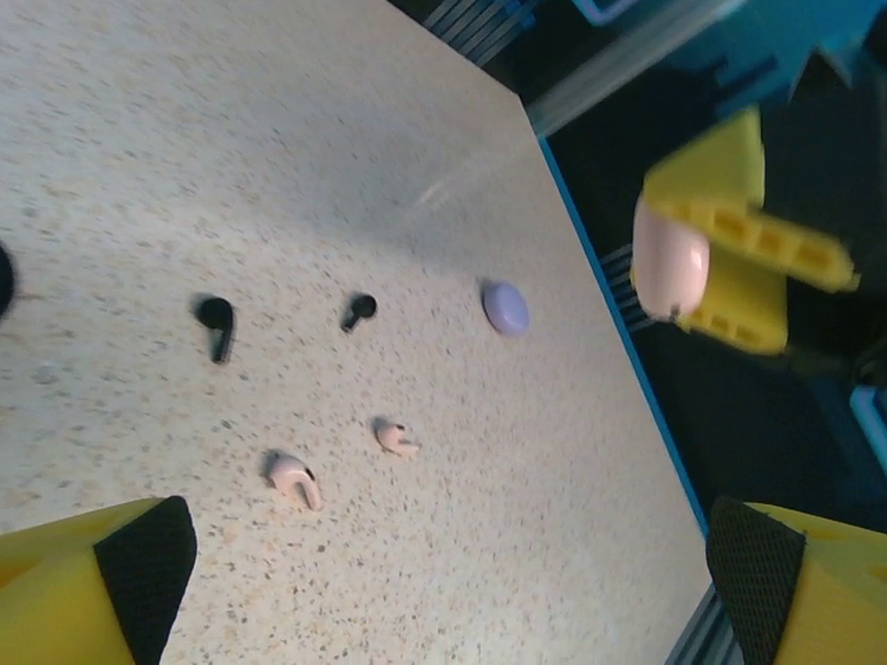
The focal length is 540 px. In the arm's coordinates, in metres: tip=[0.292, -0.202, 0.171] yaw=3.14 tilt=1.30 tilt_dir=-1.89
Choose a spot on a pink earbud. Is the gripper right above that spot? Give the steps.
Pink earbud: pixel (287, 471)
Spot straight below the gripper: (93, 637)
Error right in the picture: about 0.052 m
Error up in the picture: about 0.074 m
Picture right, in the arm's axes = (cos(yaw), sin(yaw)) = (cos(3.14), sin(3.14)) = (-1.000, 0.002)
Picture up, in the arm's axes = (-sin(yaw), cos(yaw)) = (-0.002, -1.000)
Move = error right * picture right + error up * picture up = 0.052 * (-1.000, 0.002) + 0.074 * (-0.002, -1.000) = (-0.052, -0.074) m
Goal = tip + move = (0.292, -0.202) + (-0.052, -0.074) = (0.240, -0.276) m
Length of the move = sqrt((-0.052)^2 + (-0.074)^2) = 0.090 m
Lined up (within 0.02 m)? 0.090 >= 0.02, so no
